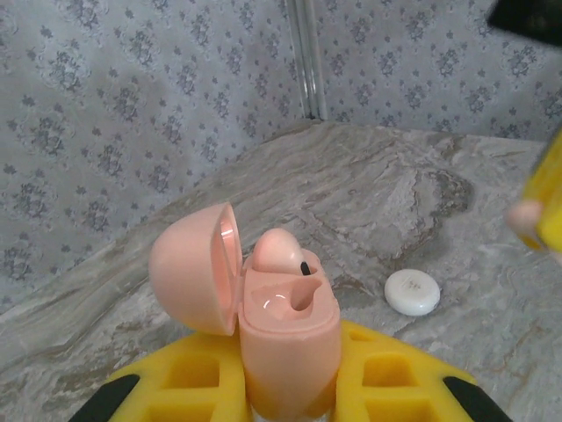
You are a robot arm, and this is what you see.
Q1. If the camera were centred on the case lid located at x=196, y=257 and should pan to centre the white round disc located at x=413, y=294, which pan direction would be an error, right or left?
A1. Left.

Q2. With two side-by-side cameras at this spot, which would have the smaller pixel offset between views: the case lid or the white round disc?
A2. The white round disc.

Q3. Would the horizontal pixel coordinate of the centre be larger than that of the case lid?
A3. Yes.

Q4. If they were exactly equal in size, which would fill less of the frame: the white round disc or the case lid?
A4. The white round disc.

